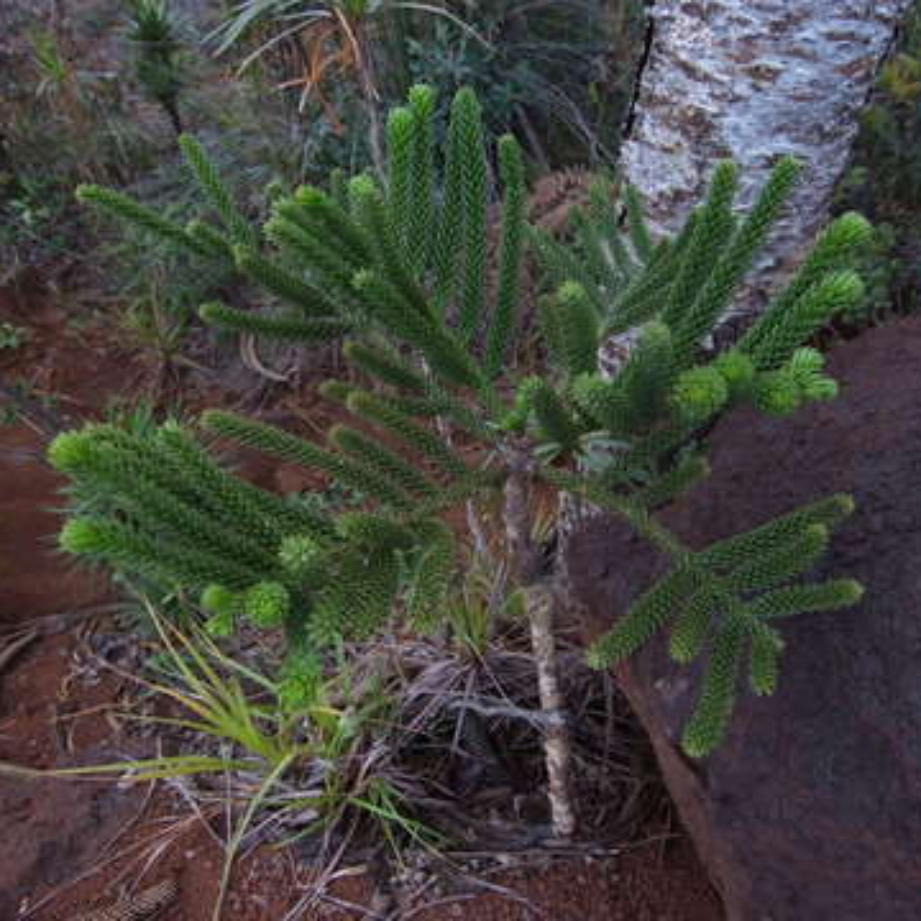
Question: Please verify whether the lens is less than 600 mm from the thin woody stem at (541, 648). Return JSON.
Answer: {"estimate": false}

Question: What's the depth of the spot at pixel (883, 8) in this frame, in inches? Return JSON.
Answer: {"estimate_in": 40.2}

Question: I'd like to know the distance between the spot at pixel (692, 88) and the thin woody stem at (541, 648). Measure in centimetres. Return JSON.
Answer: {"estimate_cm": 67.9}

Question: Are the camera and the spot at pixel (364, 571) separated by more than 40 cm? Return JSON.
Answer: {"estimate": true}

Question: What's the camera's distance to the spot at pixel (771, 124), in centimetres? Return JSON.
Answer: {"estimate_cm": 108.6}

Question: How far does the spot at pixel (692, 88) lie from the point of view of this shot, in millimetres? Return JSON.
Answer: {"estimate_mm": 1108}

